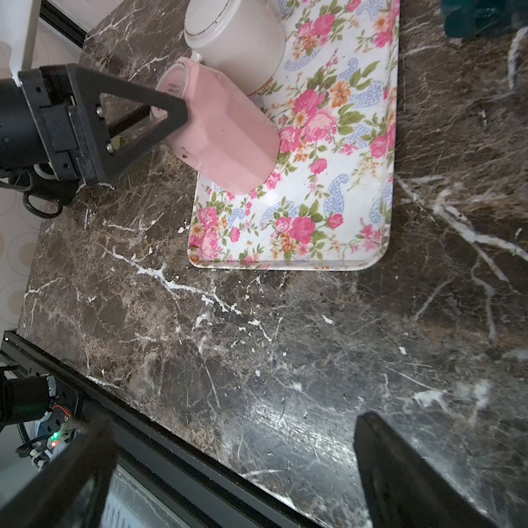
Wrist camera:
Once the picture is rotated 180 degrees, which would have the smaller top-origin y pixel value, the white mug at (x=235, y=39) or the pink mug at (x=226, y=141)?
the pink mug
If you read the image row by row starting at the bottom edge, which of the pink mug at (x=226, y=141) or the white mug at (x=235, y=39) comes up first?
the pink mug
